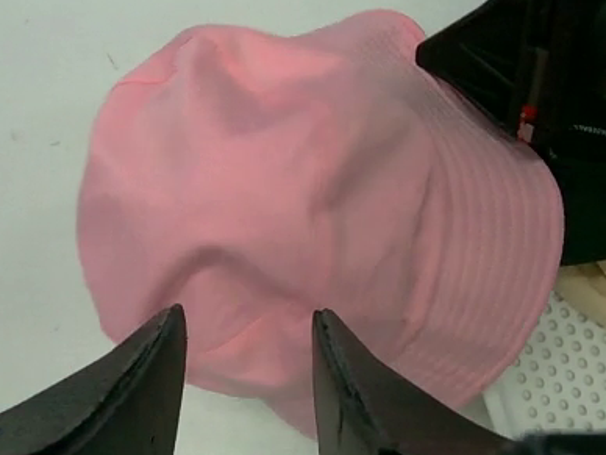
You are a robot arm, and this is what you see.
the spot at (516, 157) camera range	32.5 cm
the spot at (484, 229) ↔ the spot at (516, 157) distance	4.4 cm
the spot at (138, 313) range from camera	27.5 cm
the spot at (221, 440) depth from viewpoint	44.4 cm
